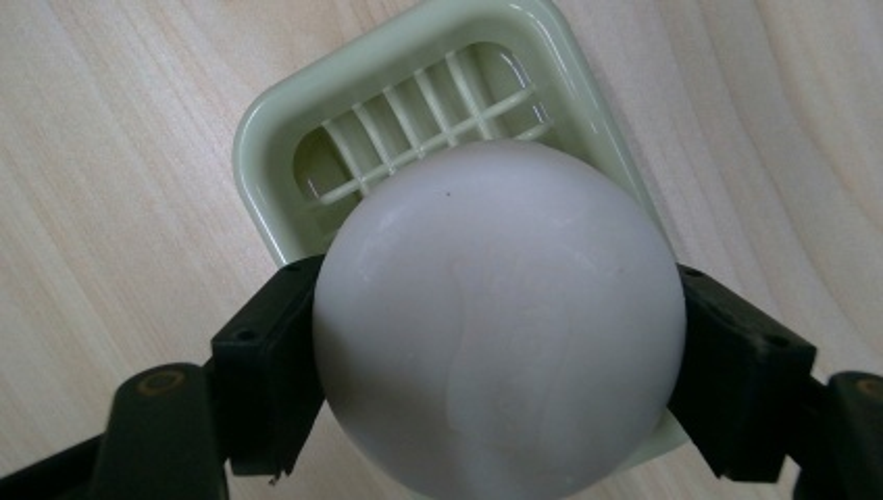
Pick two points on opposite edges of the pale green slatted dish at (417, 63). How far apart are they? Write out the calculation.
Real size: about 8.4 cm
Edge pixels: (233, 146), (604, 105)
Apparent size = sqrt((604 - 233)^2 + (146 - 105)^2) = 373 px
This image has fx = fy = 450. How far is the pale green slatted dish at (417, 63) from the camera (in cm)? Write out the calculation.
Distance = focal length * real size / apparent size = 450 * 8.4 / 373 = 10.1 cm
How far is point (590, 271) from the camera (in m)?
0.067
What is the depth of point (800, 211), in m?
0.131
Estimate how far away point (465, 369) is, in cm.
7.0
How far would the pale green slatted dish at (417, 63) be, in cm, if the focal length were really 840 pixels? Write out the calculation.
Distance = focal length * real size / apparent size = 840 * 8.4 / 373 = 18.9 cm
